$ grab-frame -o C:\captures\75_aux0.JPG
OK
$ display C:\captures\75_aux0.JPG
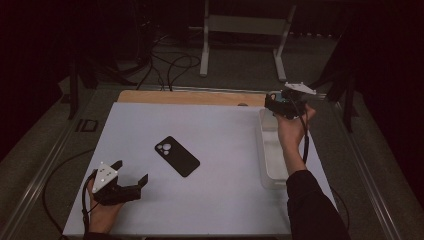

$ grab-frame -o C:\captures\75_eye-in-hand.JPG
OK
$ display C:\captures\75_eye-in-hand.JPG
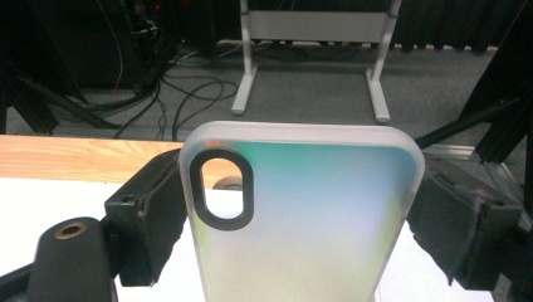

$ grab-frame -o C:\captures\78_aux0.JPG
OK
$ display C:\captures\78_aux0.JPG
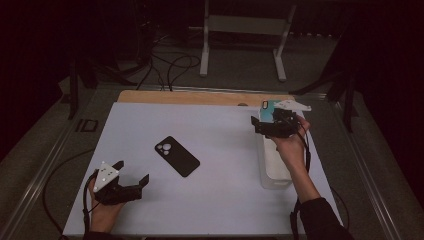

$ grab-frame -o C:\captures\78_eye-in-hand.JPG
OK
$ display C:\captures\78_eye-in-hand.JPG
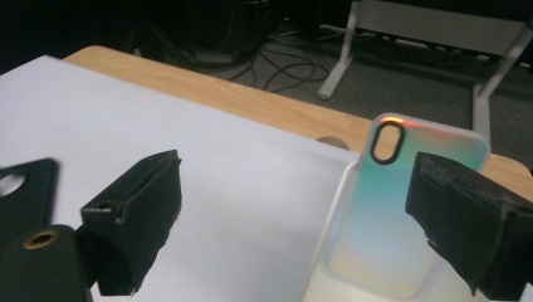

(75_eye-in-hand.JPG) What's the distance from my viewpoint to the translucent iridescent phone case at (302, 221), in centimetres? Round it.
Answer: 8 cm
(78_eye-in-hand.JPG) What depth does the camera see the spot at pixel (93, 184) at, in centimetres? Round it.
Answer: 31 cm
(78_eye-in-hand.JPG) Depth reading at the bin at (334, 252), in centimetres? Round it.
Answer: 24 cm
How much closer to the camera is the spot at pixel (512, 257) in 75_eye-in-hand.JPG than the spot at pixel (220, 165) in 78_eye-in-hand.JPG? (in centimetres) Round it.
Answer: 27 cm
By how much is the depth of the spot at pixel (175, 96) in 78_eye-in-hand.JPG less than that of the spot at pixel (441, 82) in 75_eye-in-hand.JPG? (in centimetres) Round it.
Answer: 121 cm
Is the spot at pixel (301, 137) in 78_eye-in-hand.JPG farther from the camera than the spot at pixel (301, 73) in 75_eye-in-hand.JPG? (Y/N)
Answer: N
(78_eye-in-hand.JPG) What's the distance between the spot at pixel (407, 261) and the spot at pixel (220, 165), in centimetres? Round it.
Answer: 22 cm
